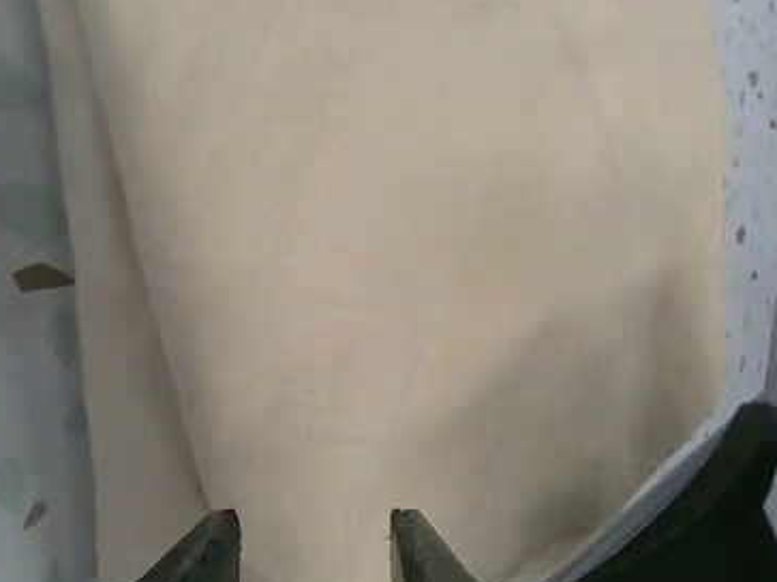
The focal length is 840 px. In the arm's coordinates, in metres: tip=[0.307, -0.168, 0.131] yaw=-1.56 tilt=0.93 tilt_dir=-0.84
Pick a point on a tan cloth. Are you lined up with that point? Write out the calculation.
Tan cloth: at (399, 99)
Spot straight below the gripper: (11, 378)
Error right in the image ≈ 0.095 m
Error up in the image ≈ 0.076 m
Image right, in the arm's axes = (cos(yaw), sin(yaw)) = (cos(-1.56), sin(-1.56)) = (0.011, -1.000)
Image up, in the arm's axes = (-sin(yaw), cos(yaw)) = (1.000, 0.011)
Move = error right · image right + error up · image up = 0.095 · (0.011, -1.000) + 0.076 · (1.000, 0.011) = (0.077, -0.094) m
Goal = tip + move = (0.307, -0.168) + (0.077, -0.094) = (0.384, -0.262) m
Distance to move = √(0.077² + (-0.094)²) = 0.122 m
Lined up (within 0.02 m)? 0.122 ≥ 0.02, so no
